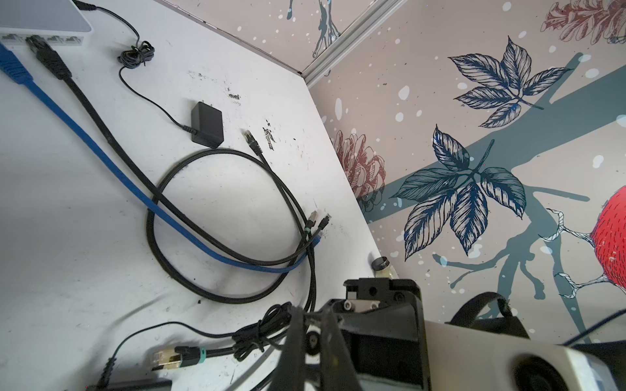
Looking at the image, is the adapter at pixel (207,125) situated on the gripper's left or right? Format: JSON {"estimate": "left"}
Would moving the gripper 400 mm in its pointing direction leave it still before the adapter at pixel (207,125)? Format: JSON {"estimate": false}
